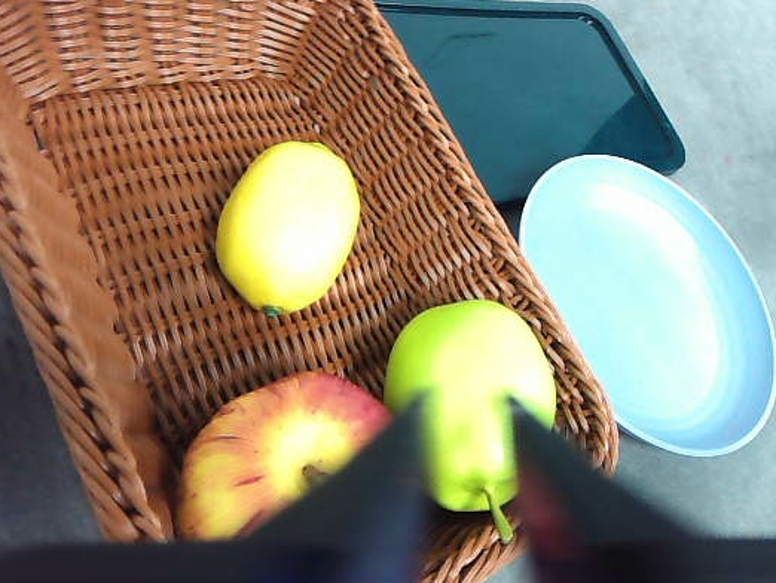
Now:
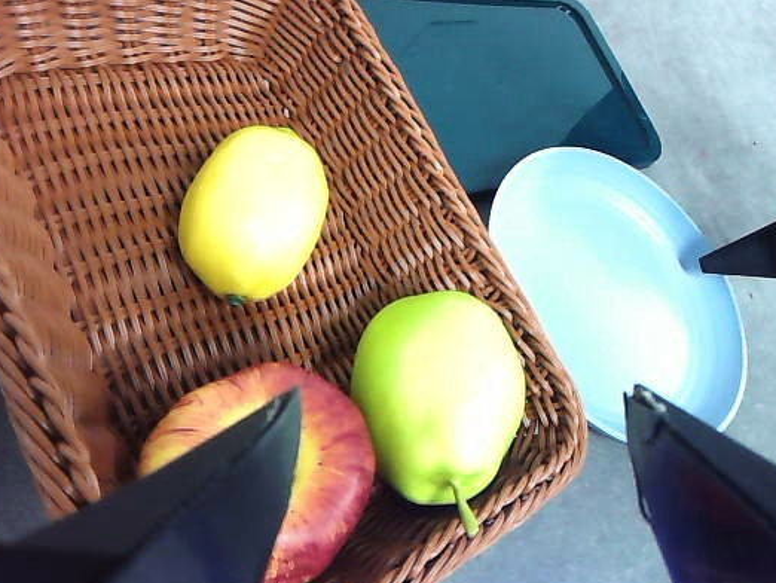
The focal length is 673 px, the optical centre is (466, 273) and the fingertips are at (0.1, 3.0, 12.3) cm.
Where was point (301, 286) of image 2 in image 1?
[333, 297]
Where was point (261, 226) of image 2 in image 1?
[296, 238]
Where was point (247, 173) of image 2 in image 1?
[281, 187]
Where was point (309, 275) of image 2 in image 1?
[341, 286]
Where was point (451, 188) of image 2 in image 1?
[478, 198]
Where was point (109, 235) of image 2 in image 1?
[149, 250]
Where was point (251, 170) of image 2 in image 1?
[286, 184]
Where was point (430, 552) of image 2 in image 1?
[465, 558]
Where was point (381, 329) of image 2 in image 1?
[412, 338]
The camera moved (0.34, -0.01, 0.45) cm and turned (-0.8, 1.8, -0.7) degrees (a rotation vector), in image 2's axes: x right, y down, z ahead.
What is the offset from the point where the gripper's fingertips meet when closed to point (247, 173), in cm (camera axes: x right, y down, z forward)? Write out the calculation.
Match in image 1: (281, 187)
Lens distortion: small
Without the rotation = (281, 187) rotated by (0.8, -1.8, 0.7) degrees = (259, 174)
Parallax in x = 259 - 247 = 12 px
Pixels from centre = 259 - 466 = -207 px
Depth = (focal length · move right - pixels from centre · move ahead) / parallax = (673 · 0.34 - (-207) · 0.45) / 12 = (228.82 - (-93.15)) / 12 = 321.97 / 12 = 26.8 cm
Right of the camera = (x - centre x) · depth / focal length = (247 - 466) · 26.8 / 673 = -8.7 cm
Down from the camera = (y - centre y) · depth / focal length = (173 - 273) · 26.8 / 673 = -4.0 cm
Offset = (right, down, depth) - fingertips = (-8.7, -4.0, 26.8) - (0.1, 3.0, 12.3) = (-8.8, -7.0, 14.5) cm
Is that point where the fingertips would close? no
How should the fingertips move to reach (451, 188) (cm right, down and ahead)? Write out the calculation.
Match in image 1: (478, 198)
Lens distortion: small
Without the rotation = (478, 198) rotated by (0.8, -1.8, 0.7) degrees = (458, 189)
Parallax in x = 458 - 451 = 7 px, too small to triangulate
Estimated depth ≈ 31.4 cm
Right of the camera = (x - centre x) · depth / focal length = (451 - 466) · 31.4 / 673 = -0.7 cm
Down from the camera = (y - centre y) · depth / focal length = (188 - 273) · 31.4 / 673 = -4.0 cm
Offset = (right, down, depth) - fingertips = (-0.7, -4.0, 31.4) - (0.1, 3.0, 12.3) = (-0.8, -7.0, 19.1) cm
Is that point where the fingertips would close? no
